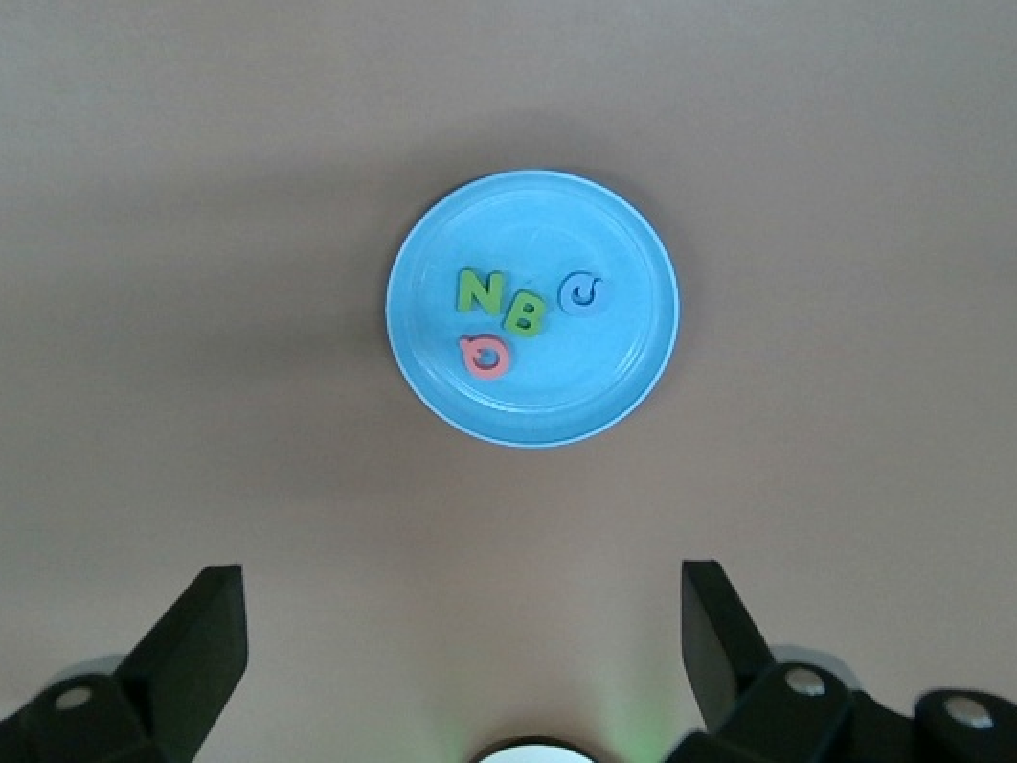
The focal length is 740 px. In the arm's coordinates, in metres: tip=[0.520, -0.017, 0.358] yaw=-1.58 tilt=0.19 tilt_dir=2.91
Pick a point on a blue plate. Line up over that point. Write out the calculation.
Blue plate: pixel (531, 307)
Spot straight below the gripper: (511, 237)
Offset right in the image ~ 0.012 m
Offset up in the image ~ -0.051 m
Image right, in the arm's axes = (cos(yaw), sin(yaw)) = (cos(-1.58), sin(-1.58)) = (-0.009, -1.000)
Image up, in the arm's axes = (-sin(yaw), cos(yaw)) = (1.000, -0.009)
Move = offset right * image right + offset up * image up = 0.012 * (-0.009, -1.000) + (-0.051) * (1.000, -0.009) = (-0.051, -0.012) m
Goal = tip + move = (0.520, -0.017) + (-0.051, -0.012) = (0.469, -0.029) m
Length of the move = sqrt((-0.051)**2 + (-0.012)**2) = 0.052 m
Lined up before the move (within 0.02 m)? 0.052 >= 0.02, so no
